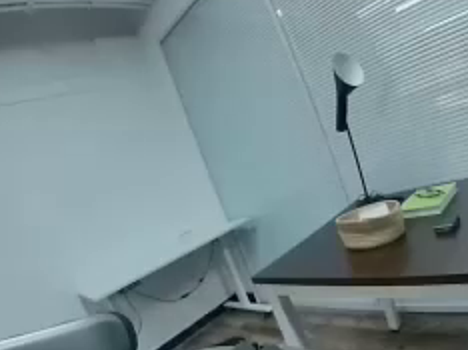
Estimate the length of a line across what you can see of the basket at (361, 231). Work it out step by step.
True size ≈ 18.8 cm
Opposite edges: (338, 234), (402, 218)
Apparent size = √((402 - 338)² + (234 - 218)²) = 66 px
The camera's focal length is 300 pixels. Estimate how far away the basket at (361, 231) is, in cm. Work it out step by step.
Depth = focal length × true size / apparent size = 300 × 18.8 / 66 = 85.5 cm
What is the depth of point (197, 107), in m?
2.22
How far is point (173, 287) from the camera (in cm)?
209.7
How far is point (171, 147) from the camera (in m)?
2.30
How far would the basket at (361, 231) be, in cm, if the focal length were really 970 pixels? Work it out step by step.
Depth = focal length × true size / apparent size = 970 × 18.8 / 66 = 276.3 cm
